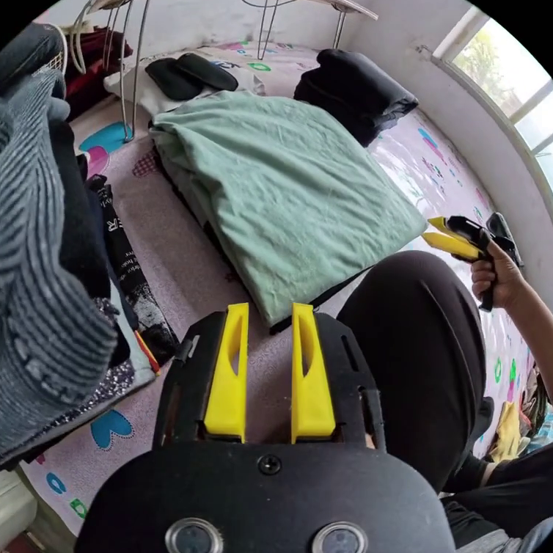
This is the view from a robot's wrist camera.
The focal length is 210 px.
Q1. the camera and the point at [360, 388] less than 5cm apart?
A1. no

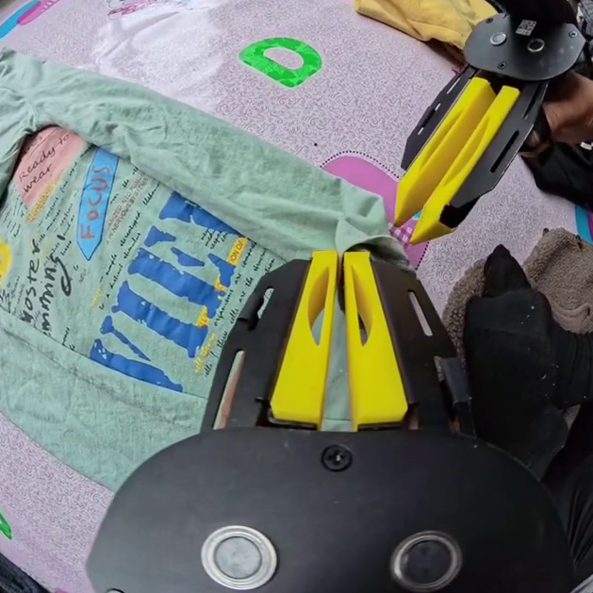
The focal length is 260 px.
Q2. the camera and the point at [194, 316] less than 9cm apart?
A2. no

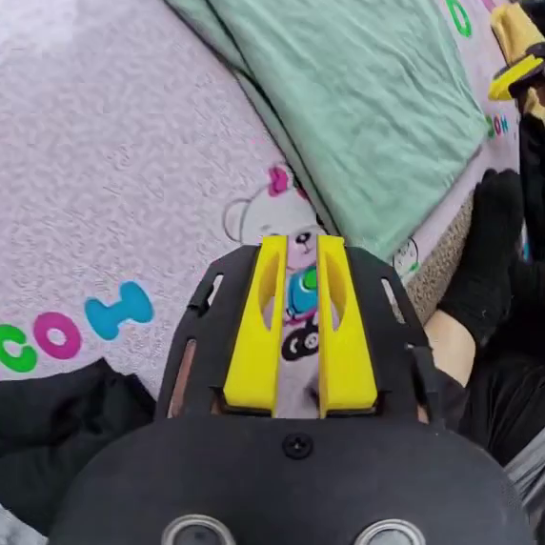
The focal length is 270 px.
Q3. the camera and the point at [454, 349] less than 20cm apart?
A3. no

